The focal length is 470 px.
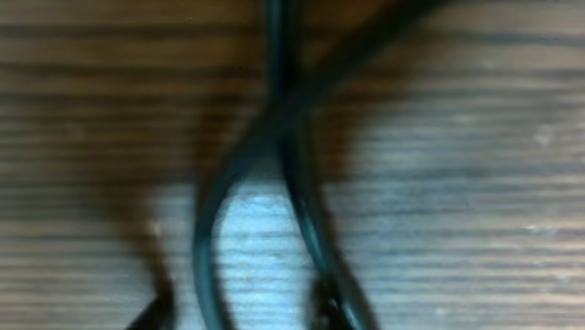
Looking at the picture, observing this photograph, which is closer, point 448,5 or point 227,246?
point 448,5

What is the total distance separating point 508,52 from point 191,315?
0.07 meters

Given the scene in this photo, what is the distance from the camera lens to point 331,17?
0.06m

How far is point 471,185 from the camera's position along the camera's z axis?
0.08 m

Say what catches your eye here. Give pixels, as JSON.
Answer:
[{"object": "curved black strand", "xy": [206, 255]}]

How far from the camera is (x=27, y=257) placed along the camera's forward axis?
0.276 feet

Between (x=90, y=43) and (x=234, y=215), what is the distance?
36mm

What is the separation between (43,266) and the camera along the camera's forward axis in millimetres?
86

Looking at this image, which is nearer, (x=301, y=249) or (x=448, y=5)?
(x=448, y=5)

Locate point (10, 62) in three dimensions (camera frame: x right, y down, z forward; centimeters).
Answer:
(-4.0, -1.5, 6.2)

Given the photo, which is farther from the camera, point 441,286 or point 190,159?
point 441,286

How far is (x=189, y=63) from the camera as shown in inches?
2.52

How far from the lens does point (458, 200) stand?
8.1 centimetres

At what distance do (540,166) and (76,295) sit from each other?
0.289 ft

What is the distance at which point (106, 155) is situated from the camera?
2.83 inches

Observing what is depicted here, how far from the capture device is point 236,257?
8.6 centimetres

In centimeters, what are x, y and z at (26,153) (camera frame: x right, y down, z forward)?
(-4.3, -0.2, 7.1)
